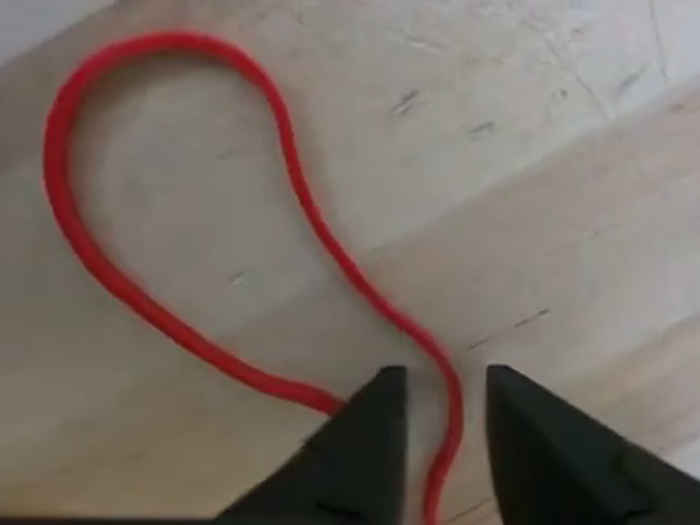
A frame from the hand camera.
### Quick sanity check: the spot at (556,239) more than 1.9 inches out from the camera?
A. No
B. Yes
B

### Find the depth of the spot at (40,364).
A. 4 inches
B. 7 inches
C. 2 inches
A

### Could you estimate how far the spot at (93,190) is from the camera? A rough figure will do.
3 inches

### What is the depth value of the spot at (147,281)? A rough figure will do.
3 inches

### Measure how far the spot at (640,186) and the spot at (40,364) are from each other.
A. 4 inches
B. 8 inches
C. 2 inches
A

